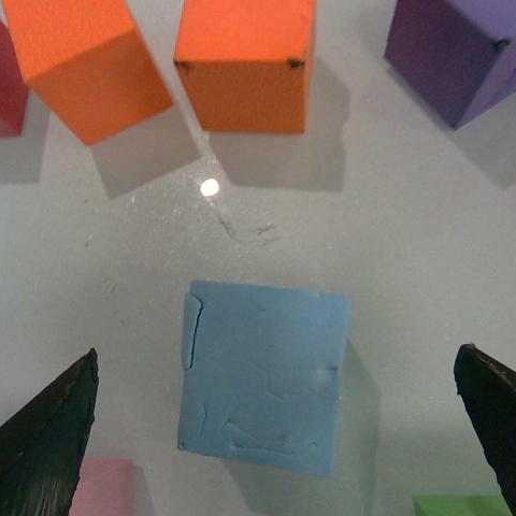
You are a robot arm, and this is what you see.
Operator: If the image were flipped top-to-bottom, would the blue foam cube near [261, 346] lie to the right or left of the purple cube near [464, 53]?
(A) right (B) left
Robot: (B)
Operator: Suppose the purple cube near [464, 53] gets packed so it sits right over the blue foam cube near [261, 346]. In the photo, does the purple cube near [464, 53] move left or right?
(A) right (B) left
Robot: (B)
Operator: If you slide a card upward over the picture from the bottom, which of the purple cube near [464, 53] or the blue foam cube near [261, 346] disappears sooner?
(A) the blue foam cube (B) the purple cube
Robot: (A)
